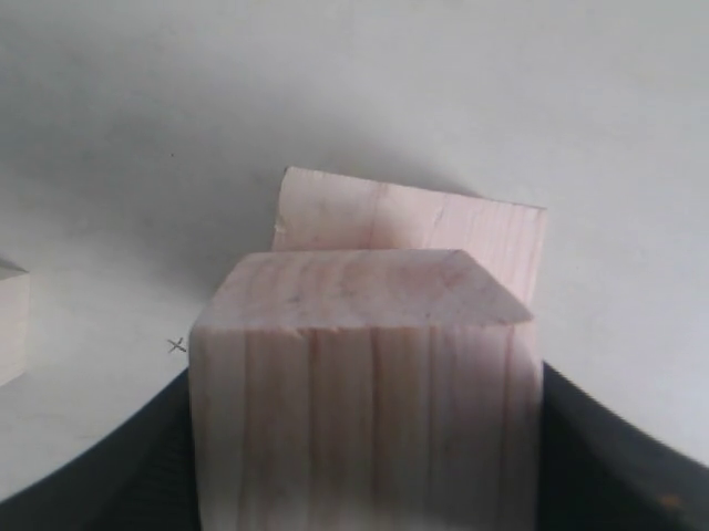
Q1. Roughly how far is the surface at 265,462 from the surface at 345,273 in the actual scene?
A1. 4.7cm

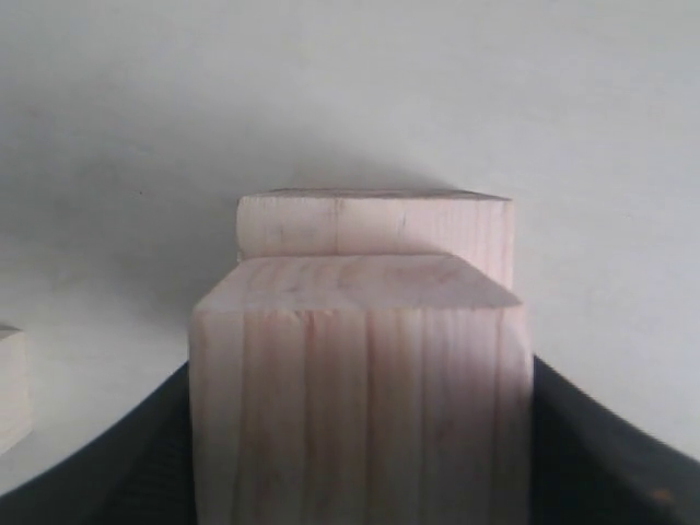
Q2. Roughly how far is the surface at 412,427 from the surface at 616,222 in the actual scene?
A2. 17.1cm

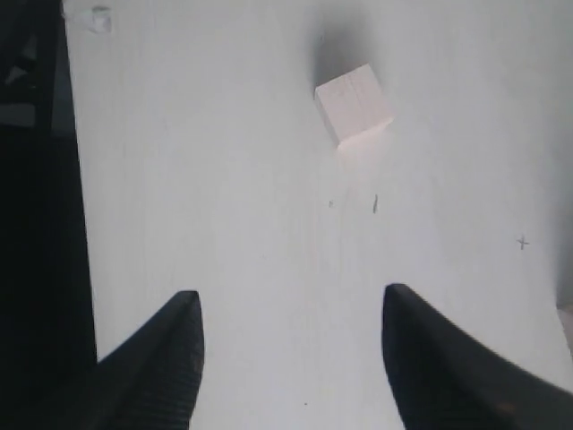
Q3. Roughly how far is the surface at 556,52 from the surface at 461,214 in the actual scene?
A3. 13.6cm

